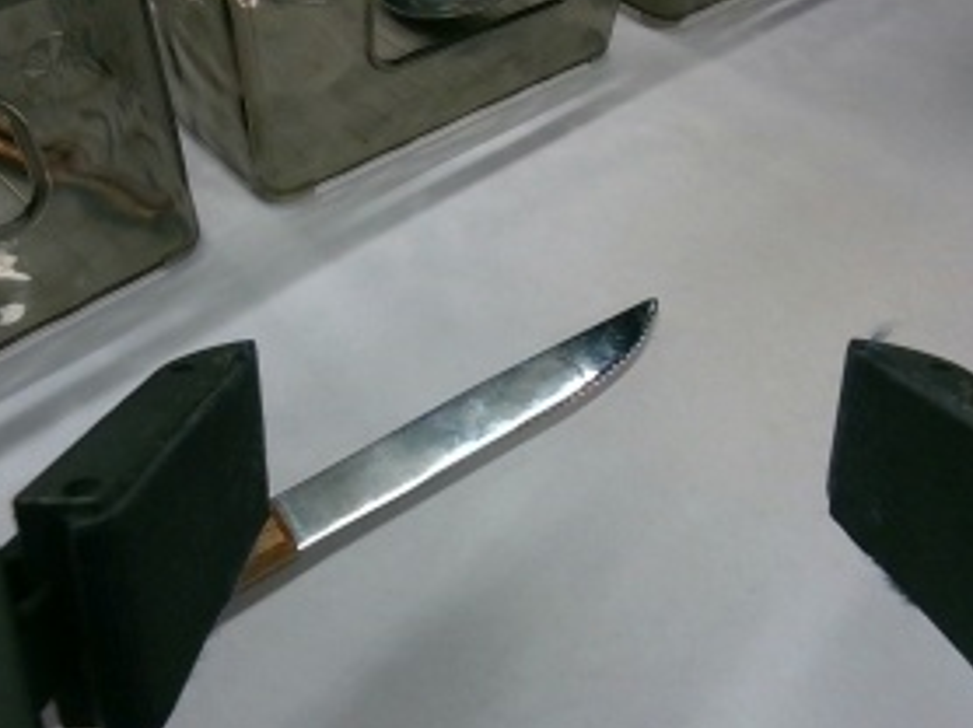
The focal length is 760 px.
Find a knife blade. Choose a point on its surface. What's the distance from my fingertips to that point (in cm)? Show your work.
Where the fingertips would meet: at (554, 380), depth ≈ 11.4 cm
Knife blade: at (372, 481), depth ≈ 15.7 cm
Ahead = object depth - fingertip depth = 15.7 - 11.4 = 4.3 cm
Right of the fingertips ≈ -3.4 cm
Down from the fingertips ≈ 2.4 cm
Total distance = √(ahead² + right² + down²) = √(4.3² + (-3.4)² + 2.4²) = 6.0 cm
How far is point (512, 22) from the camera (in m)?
0.234
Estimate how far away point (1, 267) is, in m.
0.159
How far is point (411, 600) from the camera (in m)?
0.144
